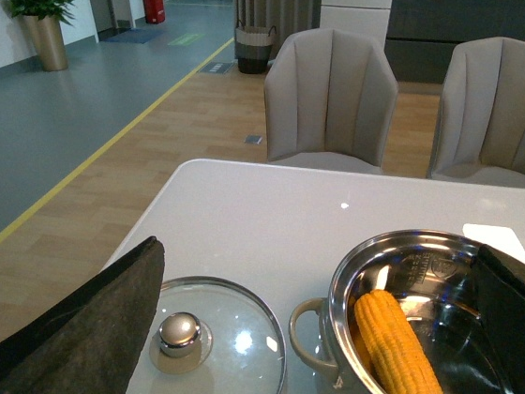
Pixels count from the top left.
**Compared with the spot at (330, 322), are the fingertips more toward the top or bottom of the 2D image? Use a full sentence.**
The fingertips are nearer the top of the 2D image than the spot at (330, 322).

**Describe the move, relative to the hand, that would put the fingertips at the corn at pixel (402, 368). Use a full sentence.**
Seen from the gripper's frame, the fingertips reach the corn at pixel (402, 368) by moving 9.6 cm right, 24.0 cm down and 11.9 cm forward.

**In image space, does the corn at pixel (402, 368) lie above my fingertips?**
No.

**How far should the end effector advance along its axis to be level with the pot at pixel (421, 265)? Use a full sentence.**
Along the tool axis, the pot at pixel (421, 265) sits beyond the tool tip by 24.5 cm.

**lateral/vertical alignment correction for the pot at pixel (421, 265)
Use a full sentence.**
Lining up the fingers on the pot at pixel (421, 265) means moving them 15.3 cm right and 23.9 cm down.

